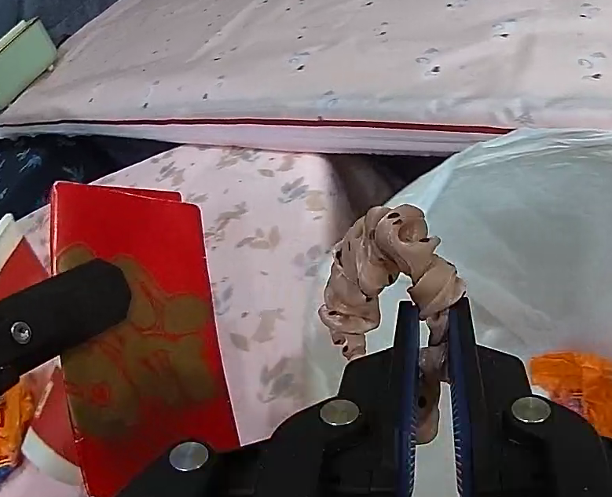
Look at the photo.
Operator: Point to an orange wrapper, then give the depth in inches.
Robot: (584, 387), 14 inches
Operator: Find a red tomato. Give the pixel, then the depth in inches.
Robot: There isn't a red tomato in this view.
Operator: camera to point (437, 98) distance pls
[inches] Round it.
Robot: That's 12 inches.
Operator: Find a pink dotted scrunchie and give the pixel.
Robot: (389, 271)
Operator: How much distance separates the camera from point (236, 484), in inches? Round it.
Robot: The depth is 3 inches.
